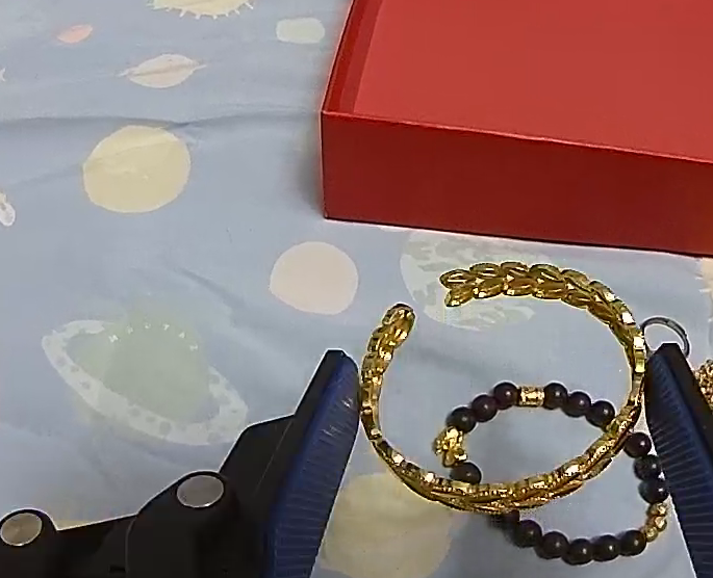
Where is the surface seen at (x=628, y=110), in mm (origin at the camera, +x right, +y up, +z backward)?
(127, 84, -278)

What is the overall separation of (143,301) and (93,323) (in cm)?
1.9

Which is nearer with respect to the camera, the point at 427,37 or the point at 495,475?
the point at 495,475

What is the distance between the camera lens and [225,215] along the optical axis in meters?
0.234

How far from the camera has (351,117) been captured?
195 millimetres

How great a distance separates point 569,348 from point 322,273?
0.285ft

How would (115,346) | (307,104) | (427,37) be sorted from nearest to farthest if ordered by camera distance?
(115,346) → (307,104) → (427,37)

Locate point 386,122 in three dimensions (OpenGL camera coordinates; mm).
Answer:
(9, 51, -194)

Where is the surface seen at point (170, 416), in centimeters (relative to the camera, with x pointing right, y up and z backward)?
(-5.8, -3.9, -19.0)

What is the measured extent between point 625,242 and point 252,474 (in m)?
0.182

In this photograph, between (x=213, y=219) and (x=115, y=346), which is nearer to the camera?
(x=115, y=346)

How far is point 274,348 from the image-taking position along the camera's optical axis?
0.204 m

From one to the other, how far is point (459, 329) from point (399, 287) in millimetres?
25

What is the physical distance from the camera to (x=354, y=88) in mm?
259

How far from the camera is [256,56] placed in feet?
0.943

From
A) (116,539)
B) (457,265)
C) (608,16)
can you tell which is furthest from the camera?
(608,16)

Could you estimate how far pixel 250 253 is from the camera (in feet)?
0.738

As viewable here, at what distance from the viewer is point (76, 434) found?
0.603 feet

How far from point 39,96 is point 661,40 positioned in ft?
1.082

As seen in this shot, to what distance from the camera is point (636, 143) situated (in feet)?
0.866

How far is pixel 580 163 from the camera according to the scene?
0.641ft

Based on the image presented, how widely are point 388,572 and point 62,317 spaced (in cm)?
13.2
